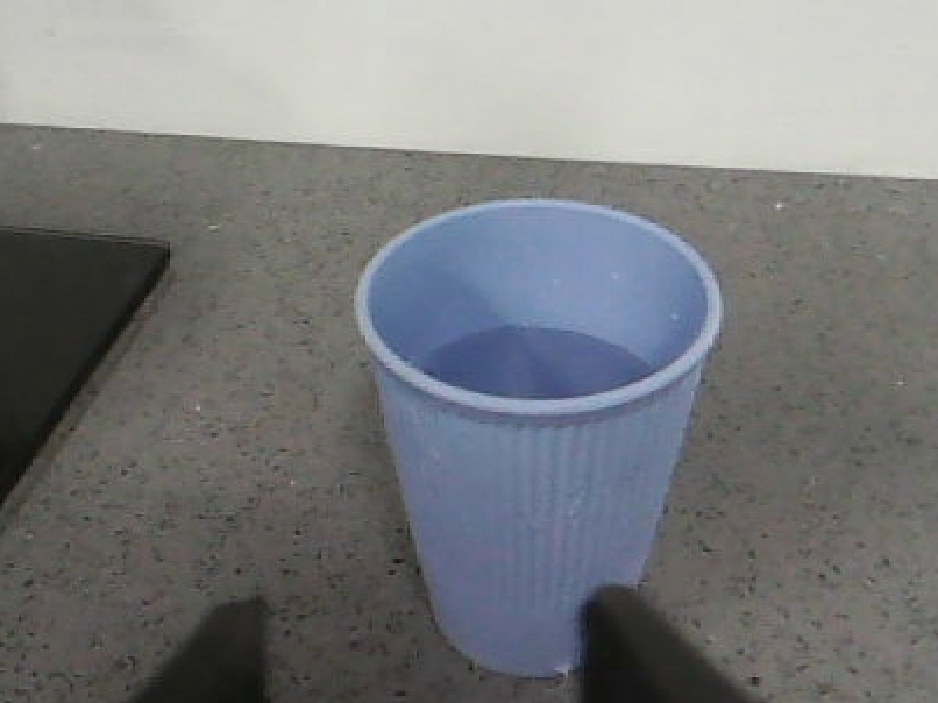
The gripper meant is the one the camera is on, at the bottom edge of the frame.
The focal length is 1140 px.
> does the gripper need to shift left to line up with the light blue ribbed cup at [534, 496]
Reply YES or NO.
NO.
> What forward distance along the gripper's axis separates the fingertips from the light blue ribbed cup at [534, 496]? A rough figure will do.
122mm.
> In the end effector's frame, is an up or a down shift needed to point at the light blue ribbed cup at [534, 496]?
Down.
